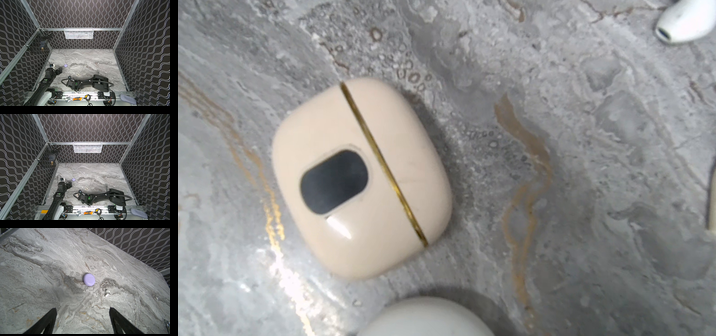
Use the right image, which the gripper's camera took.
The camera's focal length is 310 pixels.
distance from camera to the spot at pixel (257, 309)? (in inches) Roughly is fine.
Roughly 4in
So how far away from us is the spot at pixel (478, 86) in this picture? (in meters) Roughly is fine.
Roughly 0.11m
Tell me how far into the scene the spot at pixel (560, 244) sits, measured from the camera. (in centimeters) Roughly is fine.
Roughly 10cm
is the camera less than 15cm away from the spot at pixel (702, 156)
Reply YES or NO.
YES
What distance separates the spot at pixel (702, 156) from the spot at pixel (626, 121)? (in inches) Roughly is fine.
Roughly 1in
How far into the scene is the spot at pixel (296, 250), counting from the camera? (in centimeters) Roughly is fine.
Roughly 10cm
